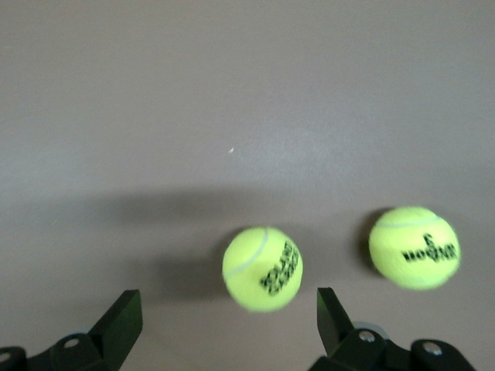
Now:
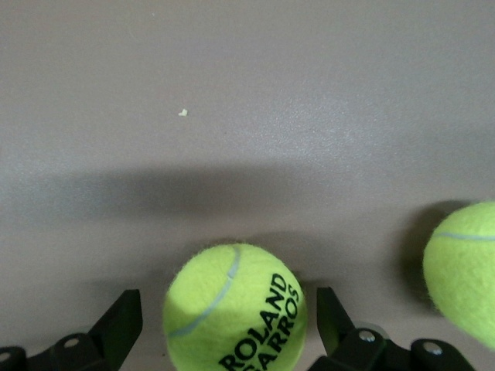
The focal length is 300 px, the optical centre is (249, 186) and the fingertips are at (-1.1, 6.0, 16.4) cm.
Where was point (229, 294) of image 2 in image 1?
[263, 250]
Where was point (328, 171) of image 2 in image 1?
[316, 188]
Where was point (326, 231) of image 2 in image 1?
[314, 224]
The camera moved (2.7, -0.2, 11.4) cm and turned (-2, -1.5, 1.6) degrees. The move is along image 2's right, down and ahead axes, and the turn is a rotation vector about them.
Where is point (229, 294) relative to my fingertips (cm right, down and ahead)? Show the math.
Match in image 1: (263, 250)
Lens distortion: small
Corrected for the turn = (263, 250) rotated by (2, 1.5, -1.6) degrees = (272, 239)
Parallax in y = 239 - 294 = -55 px
Pixels from centre = 239 - 186 = 53 px
Depth = (focal length · move down - pixels from centre · move ahead) / parallax = (300 · (-0.2) - 53 · 11.4) / (-55) = (-60 - 604.2) / (-55) = -664.2 / (-55) = 12.1 cm
Right of the camera = (x - centre x) · depth / focal length = (229 - 249) · 12.1 / 300 = -0.8 cm
Down from the camera = (y - centre y) · depth / focal length = (294 - 186) · 12.1 / 300 = 4.4 cm
From the fingertips = (right, down, depth) - fingertips = (-0.8, 4.4, 12.1) - (-1.1, 6.0, 16.4) = (0.3, -1.6, -4.3) cm
Would closing now pinch that exact spot? no
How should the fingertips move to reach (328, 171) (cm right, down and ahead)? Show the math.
Match in image 1: (316, 188)
Lens distortion: small
Corrected for the turn = (316, 188) rotated by (2, 1.5, -1.6) degrees = (324, 176)
Parallax in y = 176 - 171 = 5 px, too small to triangulate
Depth by eye ≈ 16.8 cm
Right of the camera = (x - centre x) · depth / focal length = (328 - 249) · 16.8 / 300 = 4.4 cm
Down from the camera = (y - centre y) · depth / focal length = (171 - 186) · 16.8 / 300 = -0.8 cm
From the fingertips = (right, down, depth) - fingertips = (4.4, -0.8, 16.8) - (-1.1, 6.0, 16.4) = (5.5, -6.8, 0.4) cm
Would closing now pinch that exact spot? no
